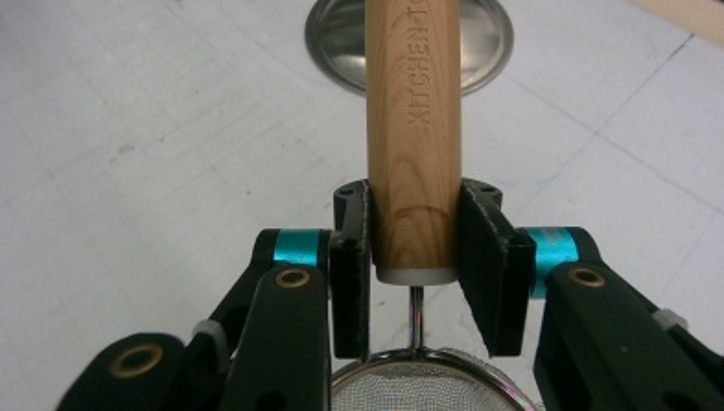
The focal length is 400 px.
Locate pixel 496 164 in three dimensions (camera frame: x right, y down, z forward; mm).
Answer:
(76, -23, 225)

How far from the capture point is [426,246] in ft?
0.30

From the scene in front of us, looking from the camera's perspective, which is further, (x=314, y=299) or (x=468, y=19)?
(x=468, y=19)

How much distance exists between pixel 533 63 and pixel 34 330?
0.32 metres

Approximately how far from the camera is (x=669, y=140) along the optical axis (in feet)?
0.76

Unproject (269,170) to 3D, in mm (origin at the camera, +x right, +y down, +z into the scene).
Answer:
(-52, -20, 228)

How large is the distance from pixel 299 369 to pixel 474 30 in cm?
27.6

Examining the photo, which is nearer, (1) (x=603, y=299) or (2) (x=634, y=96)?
(1) (x=603, y=299)

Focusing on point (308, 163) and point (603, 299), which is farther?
point (308, 163)

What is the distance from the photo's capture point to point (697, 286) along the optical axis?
18.7cm

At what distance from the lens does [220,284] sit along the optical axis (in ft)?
0.64

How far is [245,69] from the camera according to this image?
0.886ft

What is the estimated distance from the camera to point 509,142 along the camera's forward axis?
0.763ft

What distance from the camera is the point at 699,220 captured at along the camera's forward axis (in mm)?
204

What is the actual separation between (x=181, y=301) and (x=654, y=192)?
252 mm

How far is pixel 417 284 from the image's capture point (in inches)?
3.69

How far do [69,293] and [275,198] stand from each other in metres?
0.11
